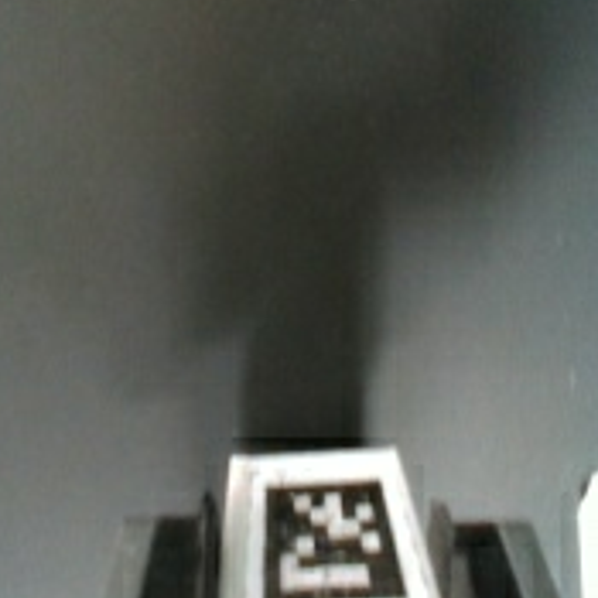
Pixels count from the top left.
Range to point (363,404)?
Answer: 10.4 cm.
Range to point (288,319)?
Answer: 9.9 cm.
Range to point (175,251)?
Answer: 9.4 cm.
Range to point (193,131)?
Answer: 9.2 cm.
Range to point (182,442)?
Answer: 10.0 cm.
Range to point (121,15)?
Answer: 8.7 cm.
